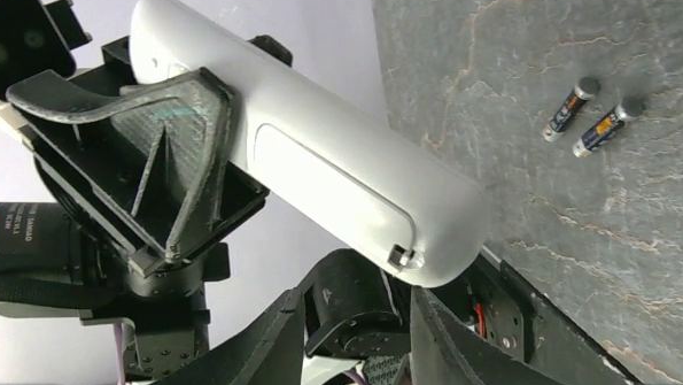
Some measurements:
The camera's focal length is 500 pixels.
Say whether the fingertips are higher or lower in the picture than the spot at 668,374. In the picture, the fingertips appear higher than the spot at 668,374.
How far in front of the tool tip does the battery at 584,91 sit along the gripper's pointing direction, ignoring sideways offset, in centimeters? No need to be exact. Close to 11 cm.
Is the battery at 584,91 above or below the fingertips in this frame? In the frame, the battery at 584,91 is above the fingertips.
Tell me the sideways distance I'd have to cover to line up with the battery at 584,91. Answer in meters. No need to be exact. For the battery at 584,91: 0.10 m right.
